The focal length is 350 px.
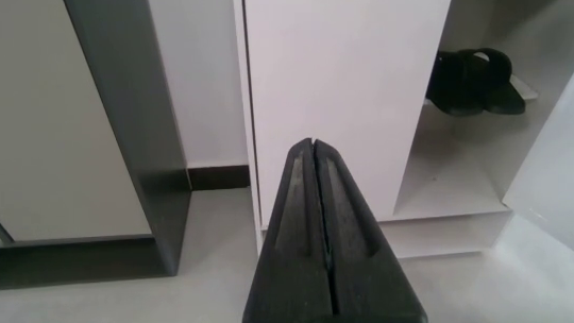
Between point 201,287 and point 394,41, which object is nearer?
point 394,41

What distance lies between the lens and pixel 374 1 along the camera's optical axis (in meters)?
0.349

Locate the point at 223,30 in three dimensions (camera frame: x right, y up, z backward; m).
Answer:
(-0.106, 0.222, -0.584)

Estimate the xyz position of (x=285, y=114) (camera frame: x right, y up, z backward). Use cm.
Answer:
(-0.1, 5.8, -42.1)

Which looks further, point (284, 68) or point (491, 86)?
point (491, 86)

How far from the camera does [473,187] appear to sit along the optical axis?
0.602 meters

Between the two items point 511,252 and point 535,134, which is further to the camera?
point 511,252

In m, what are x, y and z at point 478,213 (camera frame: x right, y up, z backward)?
(0.315, -0.084, -0.563)

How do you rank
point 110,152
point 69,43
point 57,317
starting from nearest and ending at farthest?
point 69,43 → point 110,152 → point 57,317

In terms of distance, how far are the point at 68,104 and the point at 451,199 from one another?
1.886 ft

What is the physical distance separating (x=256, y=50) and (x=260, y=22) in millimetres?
29

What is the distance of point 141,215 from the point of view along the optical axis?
507mm

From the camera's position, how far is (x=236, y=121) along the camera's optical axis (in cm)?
69.2

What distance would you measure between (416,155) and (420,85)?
282mm

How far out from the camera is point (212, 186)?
0.780m

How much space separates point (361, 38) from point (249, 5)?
0.405 feet

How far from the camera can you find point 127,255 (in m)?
0.604

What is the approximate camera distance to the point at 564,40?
449 millimetres

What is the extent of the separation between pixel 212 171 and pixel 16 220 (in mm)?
355

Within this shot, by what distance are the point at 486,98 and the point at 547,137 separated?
108 mm

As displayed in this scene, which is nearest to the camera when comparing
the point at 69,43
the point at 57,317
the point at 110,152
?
the point at 69,43

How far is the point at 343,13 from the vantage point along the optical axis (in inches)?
13.94

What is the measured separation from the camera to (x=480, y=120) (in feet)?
2.088
